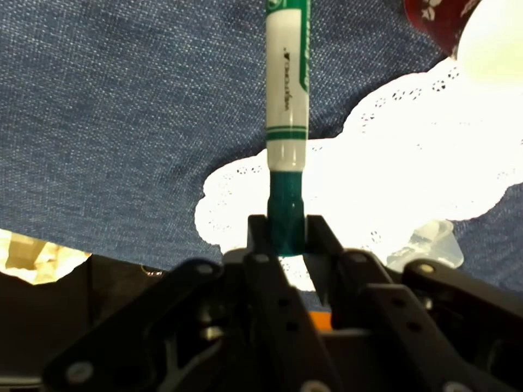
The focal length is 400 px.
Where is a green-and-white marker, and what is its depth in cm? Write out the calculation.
Pixel: (286, 81)
Endpoints: (265, 128), (308, 128)
Span in the image = 308 - 265 = 43 px
Real span ≈ 1.7 cm
Distance from the camera = focal length × real span / span in the image = 400 × 1.7 / 43 = 15.8 cm
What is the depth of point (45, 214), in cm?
47.5
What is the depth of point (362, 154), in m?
0.42
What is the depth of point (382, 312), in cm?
9.4
